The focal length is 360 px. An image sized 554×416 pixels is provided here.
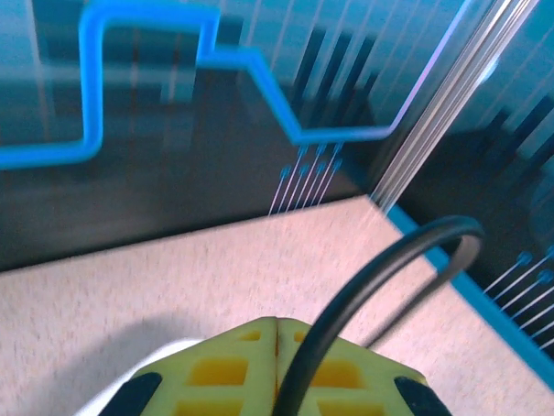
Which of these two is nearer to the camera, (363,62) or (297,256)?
(363,62)

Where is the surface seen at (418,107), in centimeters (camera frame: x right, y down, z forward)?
(24.2, -17.2, 61.1)

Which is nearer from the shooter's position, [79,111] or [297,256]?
[79,111]

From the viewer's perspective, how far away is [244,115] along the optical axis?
1.394 ft

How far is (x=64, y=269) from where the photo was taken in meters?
0.410

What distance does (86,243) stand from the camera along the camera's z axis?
42.5cm

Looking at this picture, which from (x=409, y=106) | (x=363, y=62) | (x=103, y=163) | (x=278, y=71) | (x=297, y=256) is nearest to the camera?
(x=103, y=163)

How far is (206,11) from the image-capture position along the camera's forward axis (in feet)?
1.047

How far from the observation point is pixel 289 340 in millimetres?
77

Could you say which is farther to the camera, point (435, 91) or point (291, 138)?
point (435, 91)

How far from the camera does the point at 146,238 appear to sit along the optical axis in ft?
1.561

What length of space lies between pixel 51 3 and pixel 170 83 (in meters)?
0.114

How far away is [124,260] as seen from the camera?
1.458ft

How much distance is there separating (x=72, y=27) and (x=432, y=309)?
1.870ft

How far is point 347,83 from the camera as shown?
481mm

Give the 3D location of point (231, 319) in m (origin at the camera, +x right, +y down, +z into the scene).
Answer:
(-0.056, 0.135, 0.432)

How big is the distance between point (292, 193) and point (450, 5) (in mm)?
343

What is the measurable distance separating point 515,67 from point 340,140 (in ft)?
0.920

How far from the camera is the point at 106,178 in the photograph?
1.251ft

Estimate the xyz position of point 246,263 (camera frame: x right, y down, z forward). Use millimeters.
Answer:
(-43, 78, 503)

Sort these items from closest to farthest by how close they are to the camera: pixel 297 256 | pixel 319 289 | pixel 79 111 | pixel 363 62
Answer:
pixel 79 111
pixel 363 62
pixel 319 289
pixel 297 256

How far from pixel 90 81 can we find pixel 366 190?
544mm

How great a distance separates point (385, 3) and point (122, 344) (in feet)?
1.592
